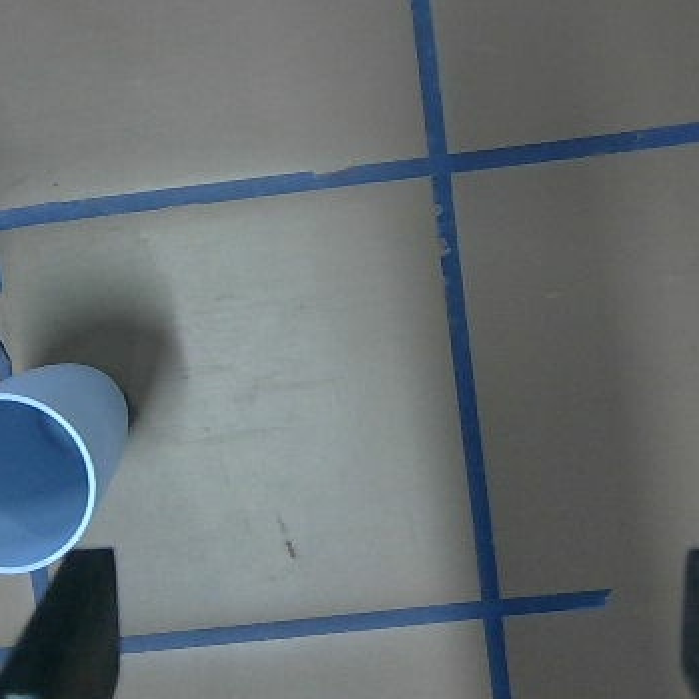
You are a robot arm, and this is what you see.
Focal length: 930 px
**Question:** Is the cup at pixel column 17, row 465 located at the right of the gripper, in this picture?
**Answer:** no

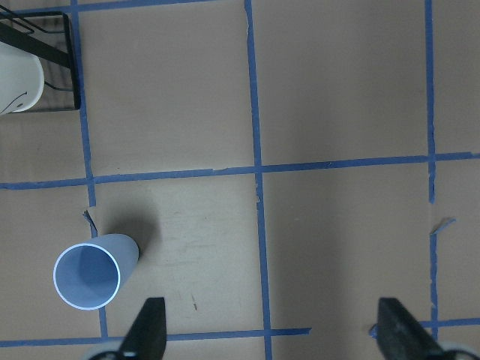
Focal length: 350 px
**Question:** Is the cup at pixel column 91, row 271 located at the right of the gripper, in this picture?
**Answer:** no

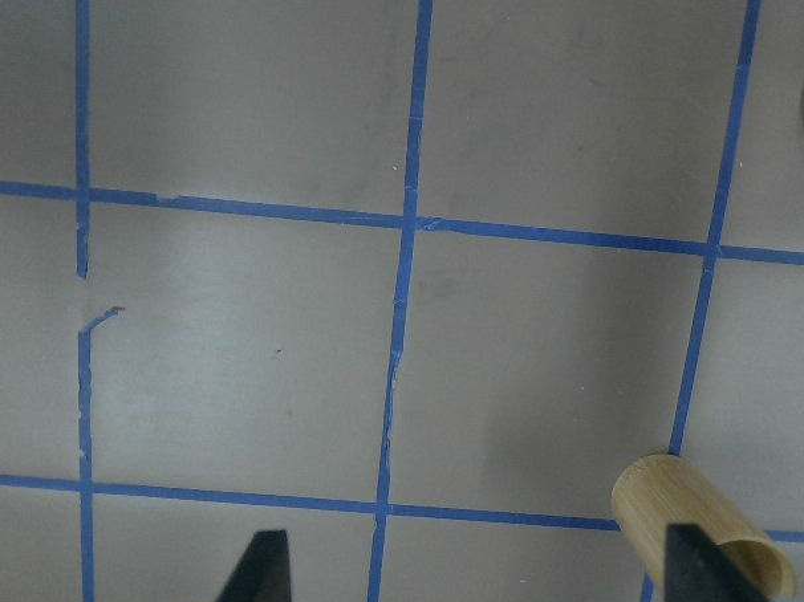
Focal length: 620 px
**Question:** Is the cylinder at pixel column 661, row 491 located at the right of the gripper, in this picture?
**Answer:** yes

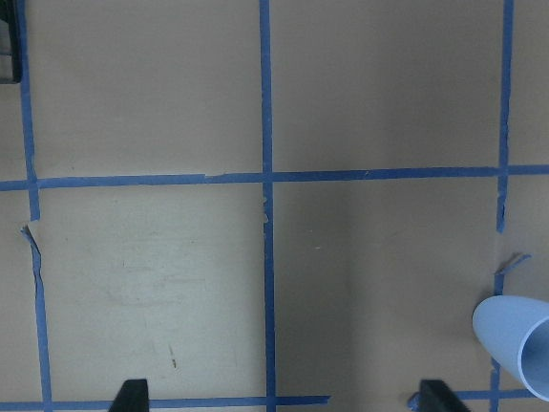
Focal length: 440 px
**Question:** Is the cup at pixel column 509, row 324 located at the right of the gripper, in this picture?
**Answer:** yes

